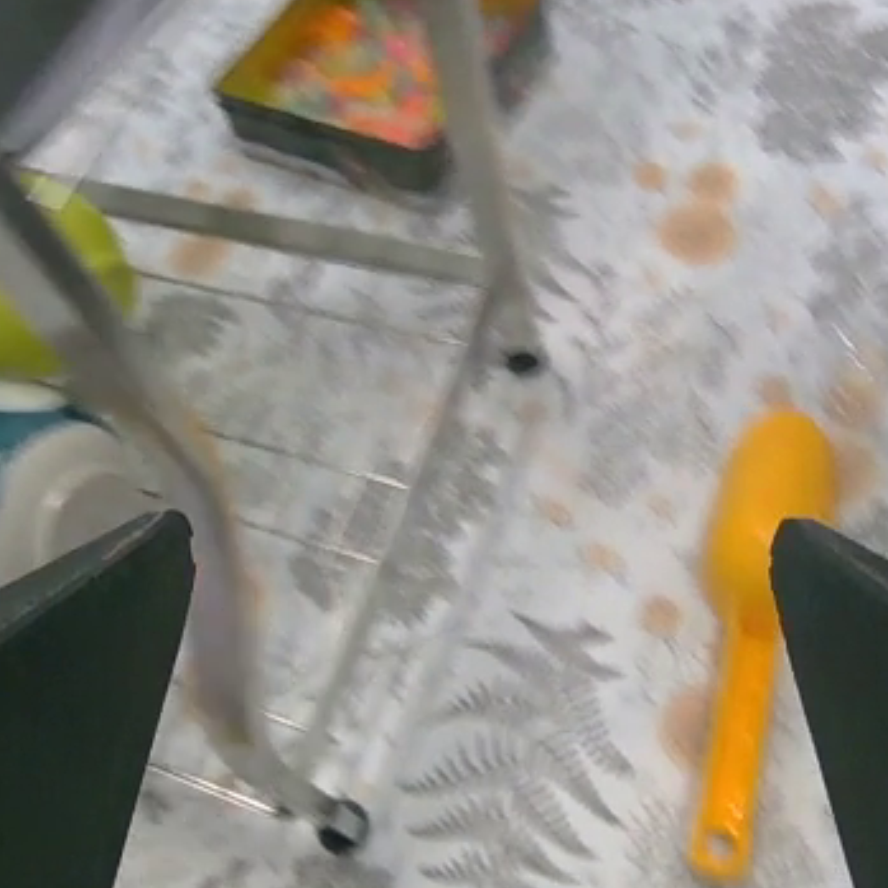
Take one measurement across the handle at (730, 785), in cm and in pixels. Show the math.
Physical size ~ 10.6 cm
Edges: (715, 882), (756, 631)
Apparent size = sqrt((756 - 715)**2 + (882 - 631)**2) = 254 px
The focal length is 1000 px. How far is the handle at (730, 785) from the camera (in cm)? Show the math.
Depth = focal length * physical size / apparent size = 1000 * 10.6 / 254 = 41.7 cm
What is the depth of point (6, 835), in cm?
9.4
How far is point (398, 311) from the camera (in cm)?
59.8
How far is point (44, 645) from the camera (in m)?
0.10
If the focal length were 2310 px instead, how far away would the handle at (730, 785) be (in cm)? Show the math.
Depth = focal length * physical size / apparent size = 2310 * 10.6 / 254 = 96.4 cm
